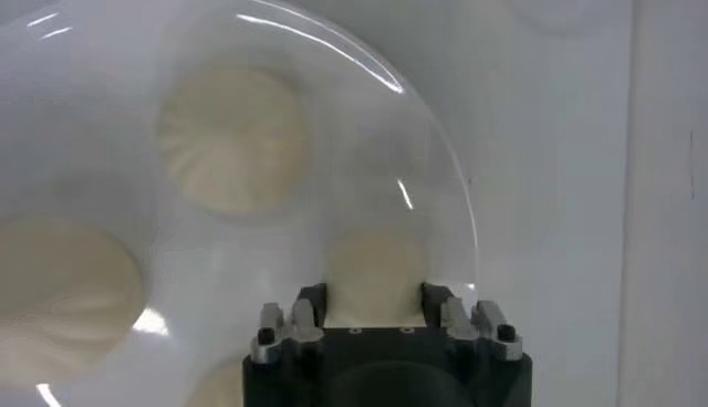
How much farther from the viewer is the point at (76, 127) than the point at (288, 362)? ~0.04 meters
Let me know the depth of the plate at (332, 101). ~0.21 meters
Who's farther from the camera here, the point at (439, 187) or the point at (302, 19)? the point at (439, 187)
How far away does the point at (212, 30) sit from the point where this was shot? ~0.19 meters
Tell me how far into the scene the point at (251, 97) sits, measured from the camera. ~0.20 meters
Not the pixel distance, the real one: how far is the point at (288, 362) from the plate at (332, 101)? ~0.14 meters
